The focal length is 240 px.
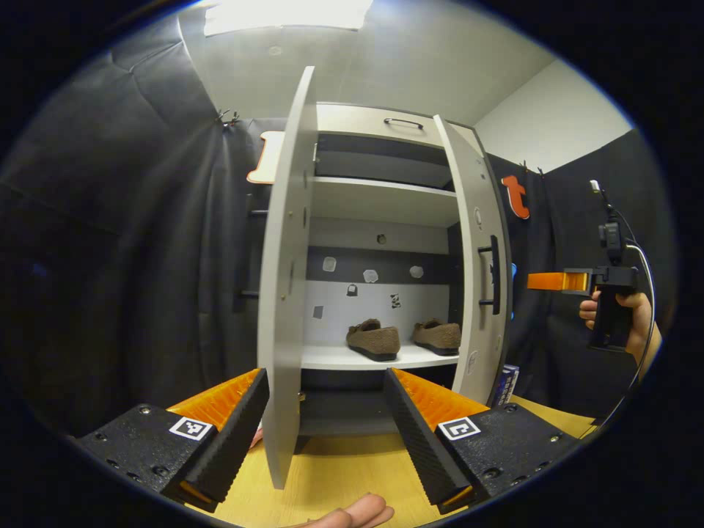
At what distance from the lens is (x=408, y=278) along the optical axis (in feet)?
2.44

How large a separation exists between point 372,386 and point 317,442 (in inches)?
11.90

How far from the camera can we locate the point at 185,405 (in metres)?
0.07

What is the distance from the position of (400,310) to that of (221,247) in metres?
0.66

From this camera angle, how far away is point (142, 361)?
366 mm

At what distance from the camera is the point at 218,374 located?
648 millimetres

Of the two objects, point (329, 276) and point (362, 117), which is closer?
point (362, 117)

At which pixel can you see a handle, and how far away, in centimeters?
(402,122), 54.9 centimeters

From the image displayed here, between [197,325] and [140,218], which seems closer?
[140,218]

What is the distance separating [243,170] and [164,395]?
0.94 metres

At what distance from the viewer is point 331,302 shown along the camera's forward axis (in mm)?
717

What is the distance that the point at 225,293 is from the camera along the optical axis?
72.0 cm

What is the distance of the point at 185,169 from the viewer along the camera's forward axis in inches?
22.66

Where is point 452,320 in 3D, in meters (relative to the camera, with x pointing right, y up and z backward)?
(0.339, -0.207, -0.710)

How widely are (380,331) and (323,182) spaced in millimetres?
400

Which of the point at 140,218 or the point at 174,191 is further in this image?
the point at 174,191

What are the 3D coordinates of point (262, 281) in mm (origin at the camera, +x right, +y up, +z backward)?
(-74, -16, -184)

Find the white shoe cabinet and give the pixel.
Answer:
(383, 202)

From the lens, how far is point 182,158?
0.55 metres
